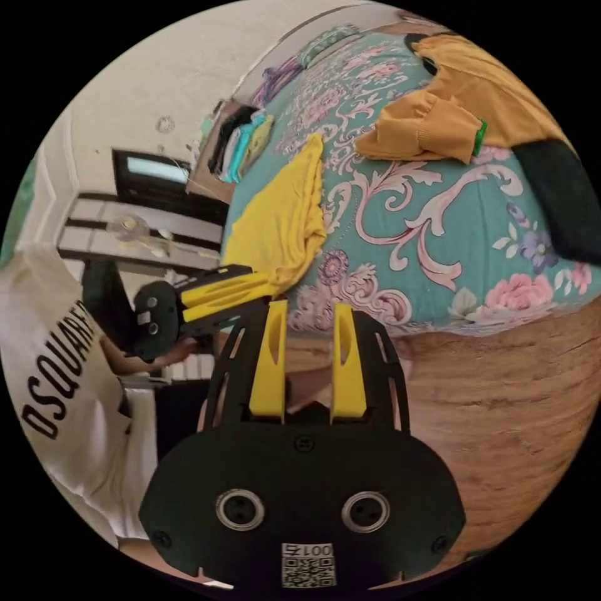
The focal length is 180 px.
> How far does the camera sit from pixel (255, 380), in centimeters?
6.9 cm.
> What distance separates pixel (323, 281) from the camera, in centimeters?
Around 26.6 cm.
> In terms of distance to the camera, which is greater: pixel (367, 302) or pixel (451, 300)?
Pixel (367, 302), I'd say.
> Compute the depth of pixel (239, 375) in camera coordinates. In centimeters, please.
About 7.1 cm.
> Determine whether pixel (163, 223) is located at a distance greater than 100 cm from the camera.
yes
